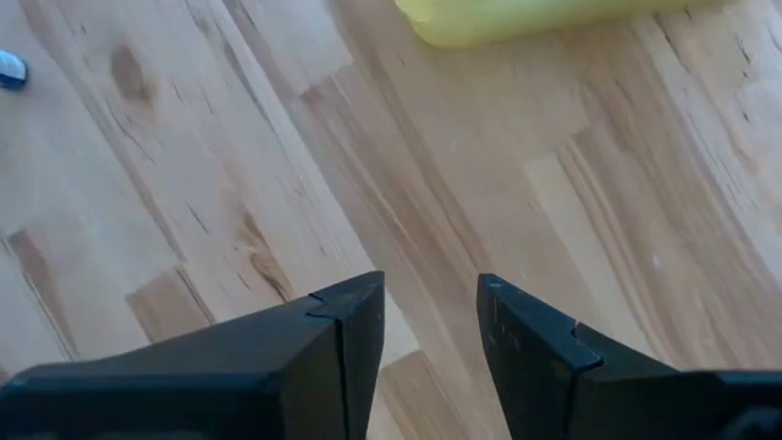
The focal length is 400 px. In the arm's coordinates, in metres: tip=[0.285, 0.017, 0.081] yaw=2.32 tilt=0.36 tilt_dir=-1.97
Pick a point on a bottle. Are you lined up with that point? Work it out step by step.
Bottle: pixel (457, 23)
Spot straight below the gripper: (447, 252)
Offset right in the picture ~ 0.004 m
Offset up in the picture ~ 0.115 m
Picture right, in the arm's axes = (cos(yaw), sin(yaw)) = (cos(2.32), sin(2.32)) = (-0.681, 0.732)
Picture up, in the arm's axes = (-sin(yaw), cos(yaw)) = (-0.732, -0.681)
Move = offset right * picture right + offset up * picture up = 0.004 * (-0.681, 0.732) + 0.115 * (-0.732, -0.681) = (-0.087, -0.075) m
Target = tip + move = (0.285, 0.017) + (-0.087, -0.075) = (0.198, -0.058) m
Length of the move = sqrt((-0.087)**2 + (-0.075)**2) = 0.115 m
Lined up (within 0.02 m)? 0.115 >= 0.02, so no
